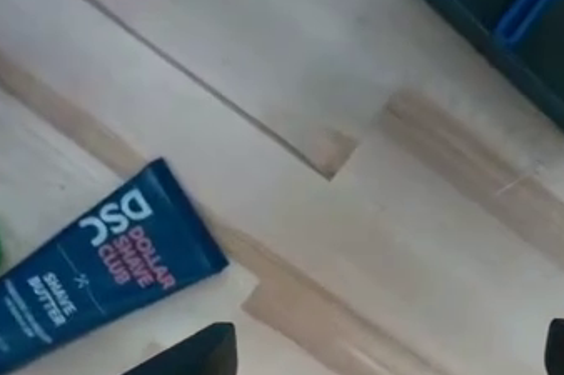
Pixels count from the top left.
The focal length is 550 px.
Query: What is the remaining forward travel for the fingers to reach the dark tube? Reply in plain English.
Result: Measured along the approach axis, the fingertips are short of the dark tube by 3 inches.
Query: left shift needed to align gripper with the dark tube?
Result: Yes.
